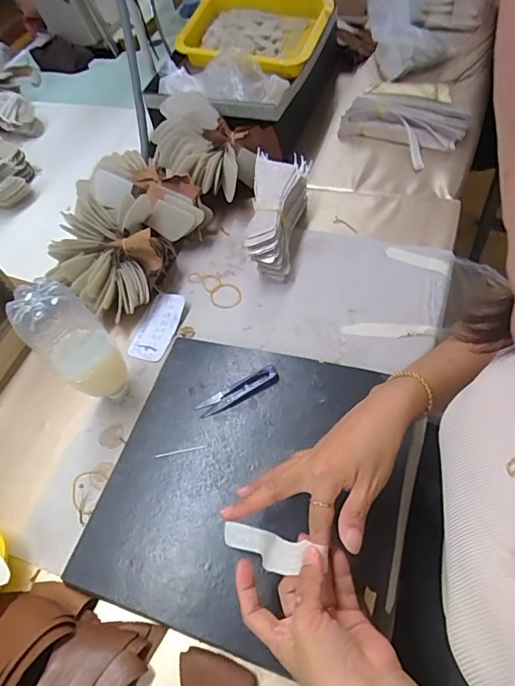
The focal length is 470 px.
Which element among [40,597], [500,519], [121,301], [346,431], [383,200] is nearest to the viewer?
[500,519]

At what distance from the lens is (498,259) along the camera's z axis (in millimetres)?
1325

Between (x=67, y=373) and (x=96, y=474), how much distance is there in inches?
5.23

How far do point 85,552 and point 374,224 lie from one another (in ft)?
1.832

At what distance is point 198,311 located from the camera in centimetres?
64.7

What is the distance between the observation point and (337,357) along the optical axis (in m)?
0.580

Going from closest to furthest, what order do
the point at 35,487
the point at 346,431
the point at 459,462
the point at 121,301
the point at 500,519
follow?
the point at 500,519
the point at 459,462
the point at 346,431
the point at 35,487
the point at 121,301

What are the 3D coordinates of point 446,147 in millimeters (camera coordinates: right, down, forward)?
(311, -322, 767)

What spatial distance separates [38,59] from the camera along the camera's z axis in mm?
1069

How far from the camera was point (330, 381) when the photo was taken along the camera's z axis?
539 mm

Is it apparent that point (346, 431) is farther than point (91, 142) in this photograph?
No

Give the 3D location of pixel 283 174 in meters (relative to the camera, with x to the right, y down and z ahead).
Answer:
(0.038, -0.244, 0.672)

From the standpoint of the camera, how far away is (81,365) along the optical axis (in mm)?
494

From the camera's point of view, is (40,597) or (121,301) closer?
(40,597)

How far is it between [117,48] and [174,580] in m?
1.097

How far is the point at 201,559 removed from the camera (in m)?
0.458

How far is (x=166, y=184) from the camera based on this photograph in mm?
676

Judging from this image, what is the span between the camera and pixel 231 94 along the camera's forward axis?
2.361 ft

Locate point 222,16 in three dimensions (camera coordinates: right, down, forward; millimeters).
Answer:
(-67, -624, 888)

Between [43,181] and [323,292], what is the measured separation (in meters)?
0.550

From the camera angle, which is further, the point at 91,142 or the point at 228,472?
the point at 91,142

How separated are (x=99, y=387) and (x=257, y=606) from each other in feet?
0.971

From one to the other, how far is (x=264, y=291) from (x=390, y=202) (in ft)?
0.815
